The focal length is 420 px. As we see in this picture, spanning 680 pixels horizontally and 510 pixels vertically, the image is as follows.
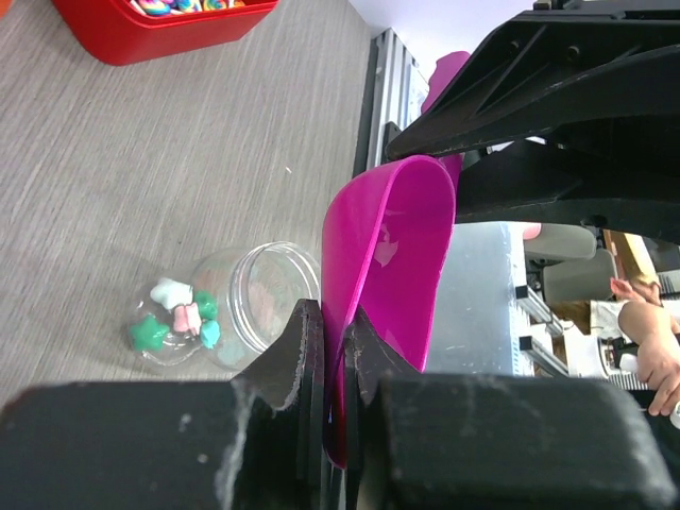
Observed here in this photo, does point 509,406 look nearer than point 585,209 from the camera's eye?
Yes

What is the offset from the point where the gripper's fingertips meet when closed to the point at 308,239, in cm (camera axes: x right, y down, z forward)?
(-3.0, -3.7, 28.7)

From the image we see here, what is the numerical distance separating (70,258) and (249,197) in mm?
162

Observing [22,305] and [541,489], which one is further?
[22,305]

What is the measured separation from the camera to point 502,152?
206 mm

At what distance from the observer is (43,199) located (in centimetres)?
25.7

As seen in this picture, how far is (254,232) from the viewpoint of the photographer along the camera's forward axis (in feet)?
1.257

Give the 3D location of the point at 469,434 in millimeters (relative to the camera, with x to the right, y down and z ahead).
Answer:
(10, 13, 31)

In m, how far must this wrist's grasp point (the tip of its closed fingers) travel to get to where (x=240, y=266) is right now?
0.087

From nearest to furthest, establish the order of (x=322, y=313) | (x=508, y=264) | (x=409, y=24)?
1. (x=322, y=313)
2. (x=409, y=24)
3. (x=508, y=264)

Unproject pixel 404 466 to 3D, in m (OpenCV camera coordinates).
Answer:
(0.005, 0.016, 0.032)

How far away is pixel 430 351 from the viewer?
57.7 centimetres

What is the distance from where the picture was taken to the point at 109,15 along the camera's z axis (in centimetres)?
27.1

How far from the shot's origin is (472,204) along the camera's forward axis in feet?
0.623

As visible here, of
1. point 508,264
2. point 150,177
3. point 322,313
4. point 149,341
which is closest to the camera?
point 322,313

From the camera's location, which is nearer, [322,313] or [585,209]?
[322,313]

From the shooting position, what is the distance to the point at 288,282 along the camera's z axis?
0.800ft

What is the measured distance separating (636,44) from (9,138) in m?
0.321

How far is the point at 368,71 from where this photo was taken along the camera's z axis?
64.0 cm

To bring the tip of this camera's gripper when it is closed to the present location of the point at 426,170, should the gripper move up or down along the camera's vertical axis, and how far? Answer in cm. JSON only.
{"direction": "up", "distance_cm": 5.3}

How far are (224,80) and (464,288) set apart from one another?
0.499 m

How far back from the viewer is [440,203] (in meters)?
0.184

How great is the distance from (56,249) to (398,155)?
0.219 metres

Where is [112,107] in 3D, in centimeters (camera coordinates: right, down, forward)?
(-16.8, -11.0, 30.4)

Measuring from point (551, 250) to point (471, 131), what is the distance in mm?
2360

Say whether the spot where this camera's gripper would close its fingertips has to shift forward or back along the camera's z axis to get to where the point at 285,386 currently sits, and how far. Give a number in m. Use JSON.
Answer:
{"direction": "back", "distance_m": 0.075}

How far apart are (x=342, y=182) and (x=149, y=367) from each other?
307 mm
